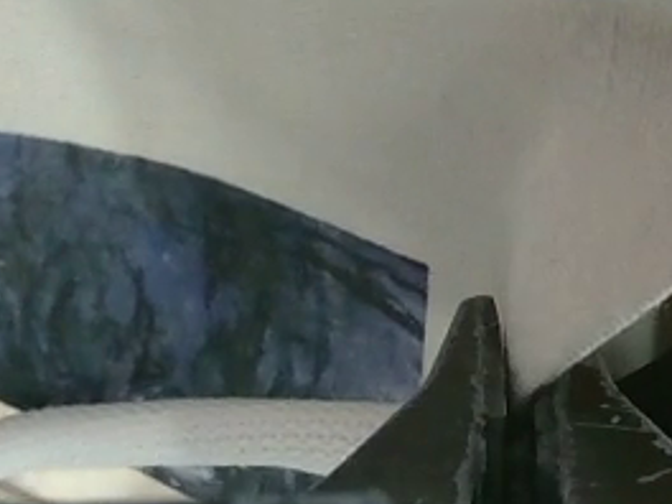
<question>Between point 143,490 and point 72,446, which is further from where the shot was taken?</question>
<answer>point 143,490</answer>
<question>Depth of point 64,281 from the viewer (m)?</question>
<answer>0.186 m</answer>
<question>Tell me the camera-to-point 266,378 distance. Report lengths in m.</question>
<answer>0.180 m</answer>
